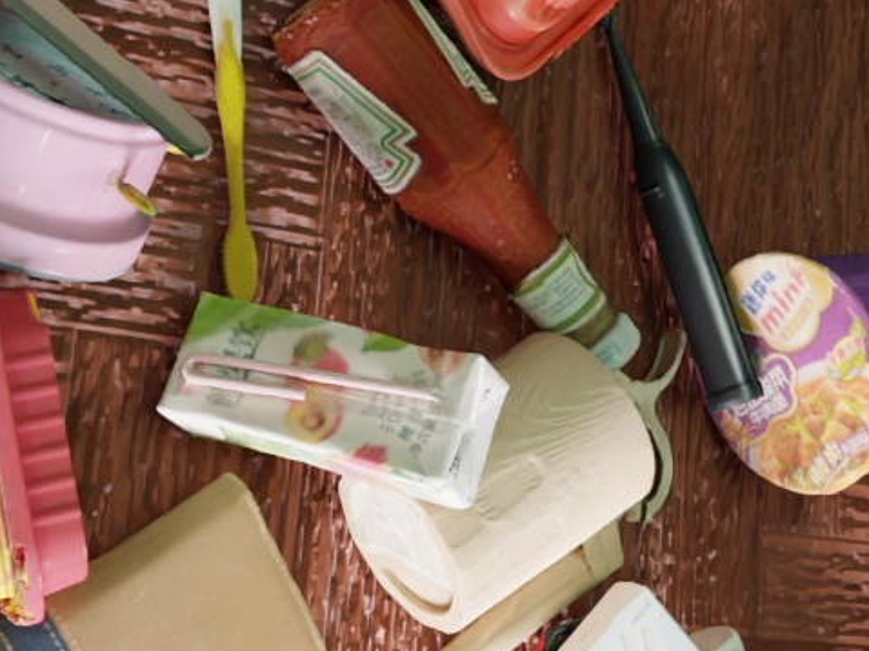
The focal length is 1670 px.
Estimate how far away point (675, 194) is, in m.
0.77
